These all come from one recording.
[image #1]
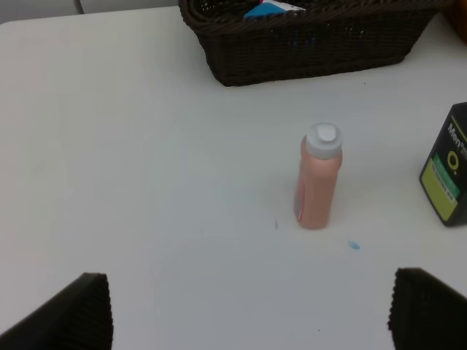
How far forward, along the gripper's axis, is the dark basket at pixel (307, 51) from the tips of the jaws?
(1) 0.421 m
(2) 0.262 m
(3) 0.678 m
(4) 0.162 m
1

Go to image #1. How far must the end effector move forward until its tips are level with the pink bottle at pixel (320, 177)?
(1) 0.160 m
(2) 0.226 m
2

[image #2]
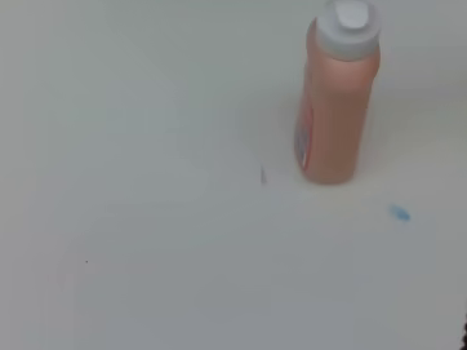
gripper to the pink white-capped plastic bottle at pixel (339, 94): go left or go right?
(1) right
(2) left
1

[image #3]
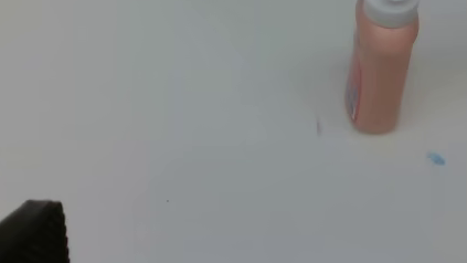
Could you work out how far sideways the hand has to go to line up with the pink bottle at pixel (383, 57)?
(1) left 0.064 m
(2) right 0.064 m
2

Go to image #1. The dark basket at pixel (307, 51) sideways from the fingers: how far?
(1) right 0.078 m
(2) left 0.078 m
1

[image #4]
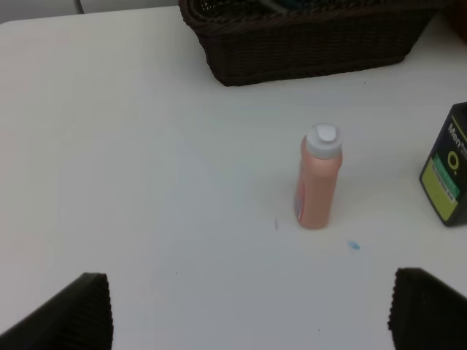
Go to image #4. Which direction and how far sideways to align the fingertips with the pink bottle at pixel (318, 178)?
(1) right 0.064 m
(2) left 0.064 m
1

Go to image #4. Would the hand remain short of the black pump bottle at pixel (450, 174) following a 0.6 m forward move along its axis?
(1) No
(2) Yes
1

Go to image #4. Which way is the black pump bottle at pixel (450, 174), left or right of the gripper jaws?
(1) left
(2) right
2

